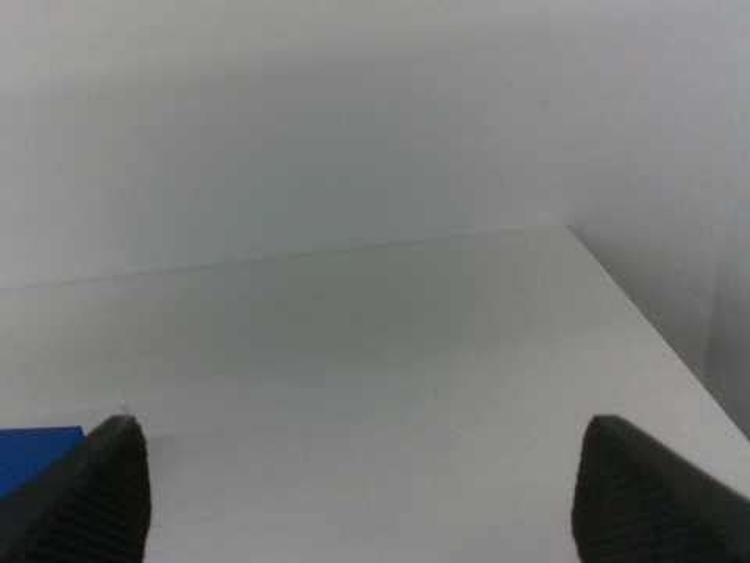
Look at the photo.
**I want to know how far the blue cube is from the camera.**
The z-distance from the camera to the blue cube is 35.4 cm.

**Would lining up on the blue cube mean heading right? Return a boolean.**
false

